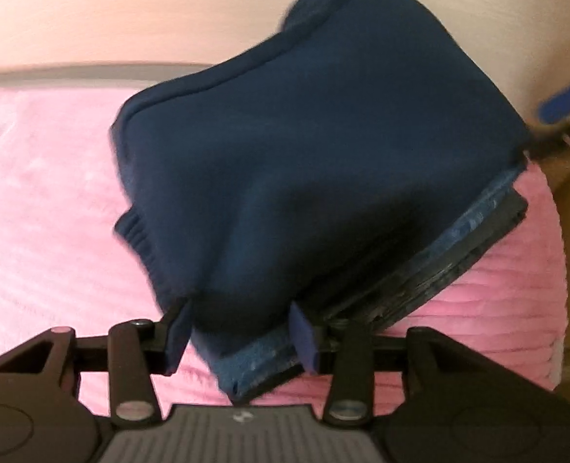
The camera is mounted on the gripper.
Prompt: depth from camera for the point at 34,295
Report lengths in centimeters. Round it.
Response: It's about 30cm away.

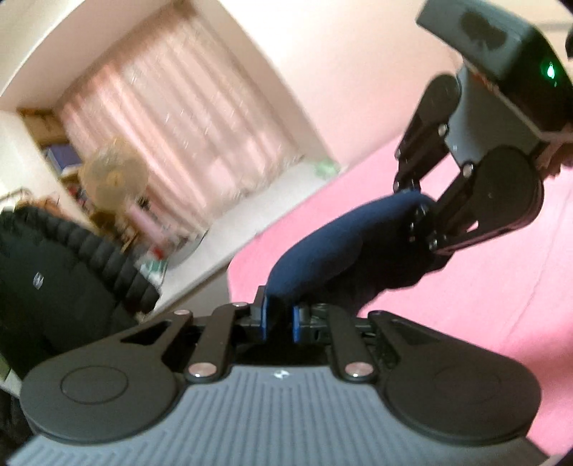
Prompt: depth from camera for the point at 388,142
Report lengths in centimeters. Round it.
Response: It's about 123cm away.

